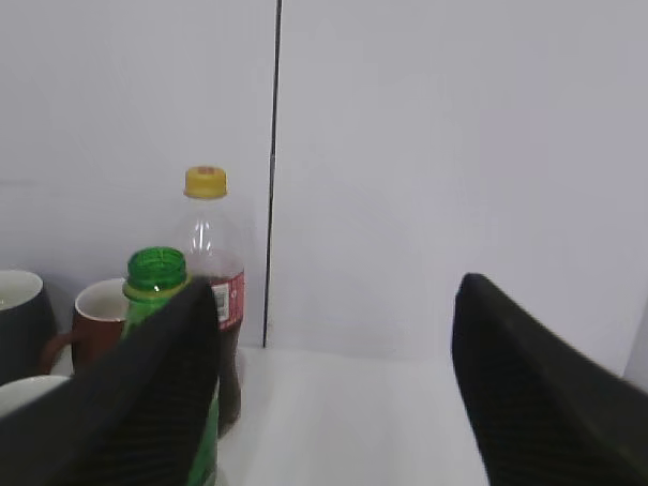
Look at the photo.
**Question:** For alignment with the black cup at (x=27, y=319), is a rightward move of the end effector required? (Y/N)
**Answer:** N

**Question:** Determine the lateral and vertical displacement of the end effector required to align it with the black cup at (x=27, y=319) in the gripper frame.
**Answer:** 10.5 inches to the left / 8.0 inches down

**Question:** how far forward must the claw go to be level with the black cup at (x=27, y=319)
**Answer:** 11.3 inches

